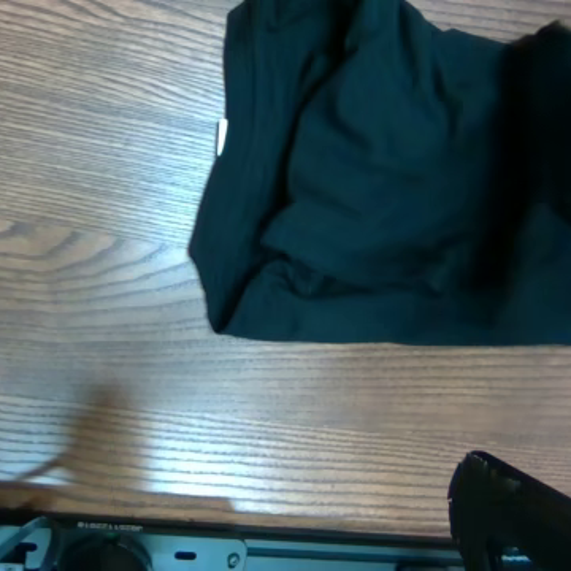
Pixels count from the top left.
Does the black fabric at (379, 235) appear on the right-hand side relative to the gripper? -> Yes
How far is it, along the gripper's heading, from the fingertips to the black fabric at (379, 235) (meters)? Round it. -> 0.28 meters
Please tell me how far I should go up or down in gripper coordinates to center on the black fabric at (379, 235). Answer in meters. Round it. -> 0.06 meters down
